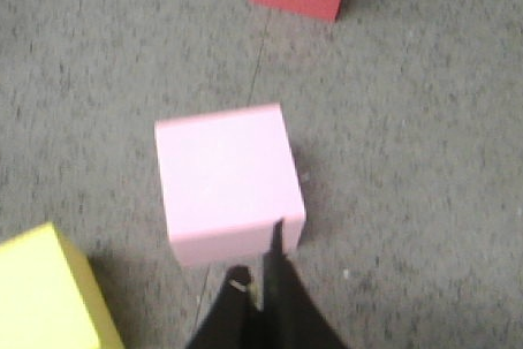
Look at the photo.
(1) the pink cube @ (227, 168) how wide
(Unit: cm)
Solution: I'd say 6.2cm.
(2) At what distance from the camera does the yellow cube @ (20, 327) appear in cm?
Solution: Roughly 23.1cm from the viewpoint.
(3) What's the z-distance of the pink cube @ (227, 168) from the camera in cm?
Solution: About 26.3cm.
